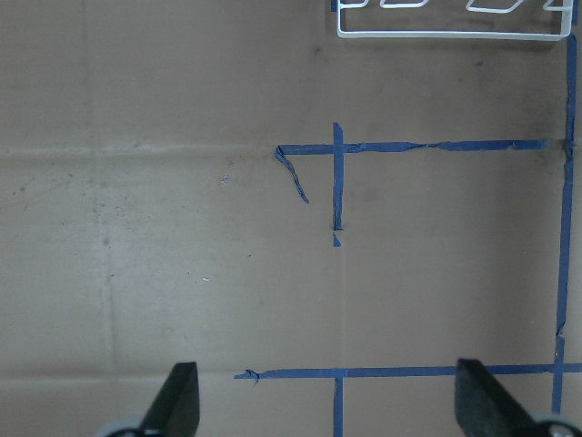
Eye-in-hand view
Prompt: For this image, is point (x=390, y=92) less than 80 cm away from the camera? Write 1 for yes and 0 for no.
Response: 1

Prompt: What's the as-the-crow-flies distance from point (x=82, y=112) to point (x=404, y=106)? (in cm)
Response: About 32.8 cm.

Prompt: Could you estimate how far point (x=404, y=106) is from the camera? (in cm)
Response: About 43.1 cm.

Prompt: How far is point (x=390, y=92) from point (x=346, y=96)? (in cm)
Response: About 4.4 cm.

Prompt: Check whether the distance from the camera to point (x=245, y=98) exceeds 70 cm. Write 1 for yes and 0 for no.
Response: 0

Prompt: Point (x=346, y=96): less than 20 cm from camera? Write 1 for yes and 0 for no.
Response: 0

